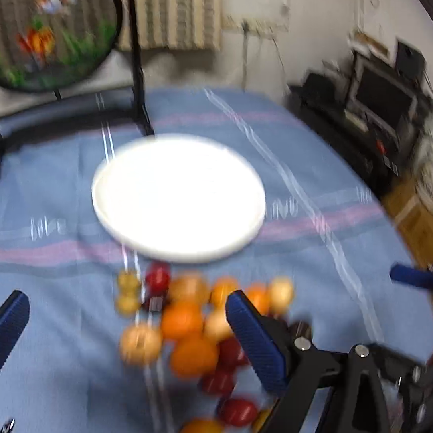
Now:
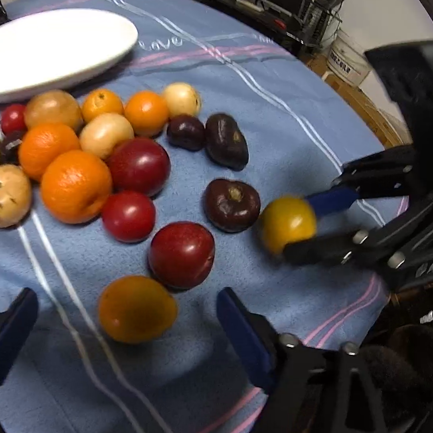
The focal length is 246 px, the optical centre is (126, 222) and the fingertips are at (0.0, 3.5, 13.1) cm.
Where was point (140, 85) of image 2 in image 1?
[256, 268]
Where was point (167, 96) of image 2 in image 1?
[273, 294]
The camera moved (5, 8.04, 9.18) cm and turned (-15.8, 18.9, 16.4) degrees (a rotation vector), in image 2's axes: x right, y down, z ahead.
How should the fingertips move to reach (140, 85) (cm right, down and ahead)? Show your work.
In image 1: (256, 268)
Lens distortion: too large to triangulate
Depth by eye ≈ 22.9 cm
Right of the camera ≈ 1.5 cm
Down from the camera ≈ -14.3 cm
Offset = (right, down, depth) − fingertips = (1.5, -14.3, 22.9) − (0.0, 3.5, 13.1) = (1.5, -17.8, 9.8) cm
If I closed now, would that point be between the fingertips? no
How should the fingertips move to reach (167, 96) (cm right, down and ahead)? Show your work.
In image 1: (273, 294)
Lens distortion: too large to triangulate
Depth by eye ≈ 19.0 cm
Right of the camera ≈ 3.6 cm
Down from the camera ≈ -10.8 cm
Offset = (right, down, depth) − fingertips = (3.6, -10.8, 19.0) − (0.0, 3.5, 13.1) = (3.6, -14.3, 5.9) cm
If I closed now, would that point be between the fingertips? no
